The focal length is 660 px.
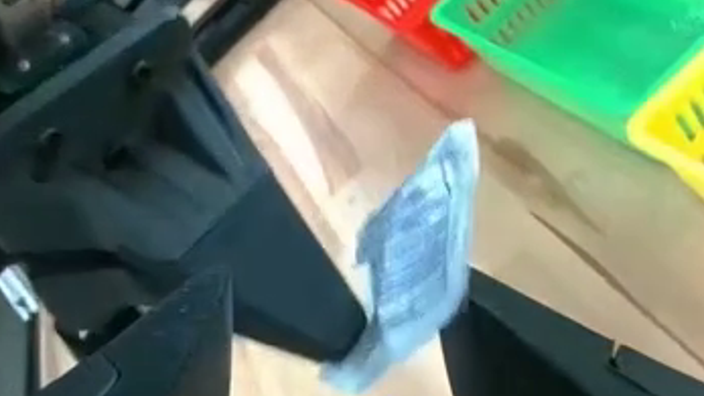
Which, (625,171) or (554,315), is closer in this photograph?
(554,315)

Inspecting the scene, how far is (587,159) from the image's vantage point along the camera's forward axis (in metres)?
0.34

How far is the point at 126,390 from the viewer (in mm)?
63

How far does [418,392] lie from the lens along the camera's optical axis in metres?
0.32

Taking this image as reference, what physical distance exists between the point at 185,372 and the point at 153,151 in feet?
0.26

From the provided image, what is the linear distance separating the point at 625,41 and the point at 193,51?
284mm

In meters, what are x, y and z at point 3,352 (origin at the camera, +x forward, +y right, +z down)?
(2.517, -1.393, 0.616)

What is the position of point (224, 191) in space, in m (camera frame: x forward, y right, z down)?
(0.134, -0.026, -0.001)

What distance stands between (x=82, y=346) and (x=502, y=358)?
4.93 inches

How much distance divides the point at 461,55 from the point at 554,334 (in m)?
0.36

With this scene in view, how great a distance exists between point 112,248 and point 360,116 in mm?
343

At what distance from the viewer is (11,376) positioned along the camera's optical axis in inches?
93.62

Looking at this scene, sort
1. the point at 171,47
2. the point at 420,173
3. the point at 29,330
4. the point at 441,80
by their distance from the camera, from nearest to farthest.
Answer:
the point at 420,173 → the point at 171,47 → the point at 441,80 → the point at 29,330

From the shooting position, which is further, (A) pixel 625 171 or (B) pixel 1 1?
(A) pixel 625 171

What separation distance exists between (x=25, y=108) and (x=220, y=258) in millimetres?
46

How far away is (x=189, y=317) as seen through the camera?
83 millimetres

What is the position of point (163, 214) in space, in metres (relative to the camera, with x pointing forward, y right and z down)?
(0.130, -0.038, 0.003)

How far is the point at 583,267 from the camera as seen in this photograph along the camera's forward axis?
306 millimetres

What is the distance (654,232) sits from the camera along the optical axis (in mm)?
296

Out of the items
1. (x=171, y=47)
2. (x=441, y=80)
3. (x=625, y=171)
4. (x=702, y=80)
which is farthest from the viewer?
(x=441, y=80)

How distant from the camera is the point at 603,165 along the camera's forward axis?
33.0 centimetres

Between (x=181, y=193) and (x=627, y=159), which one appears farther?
(x=627, y=159)

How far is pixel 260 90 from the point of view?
1.856 ft
